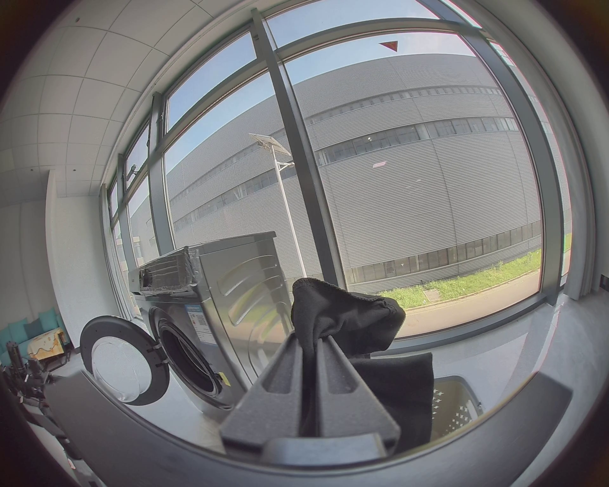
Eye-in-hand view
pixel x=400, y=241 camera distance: 29.6 in
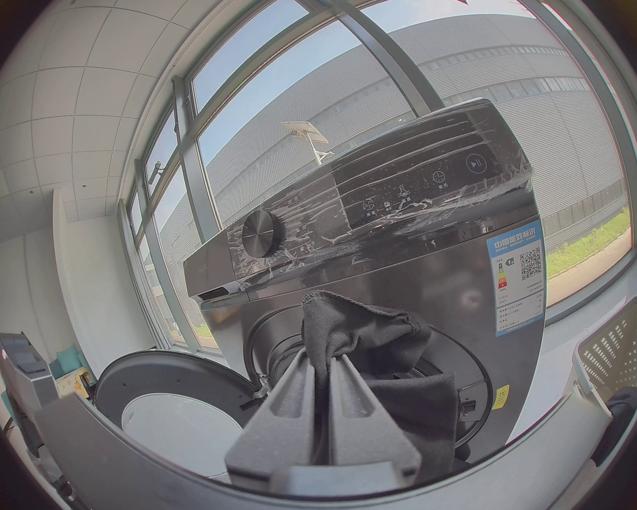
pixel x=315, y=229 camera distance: 7.4 in
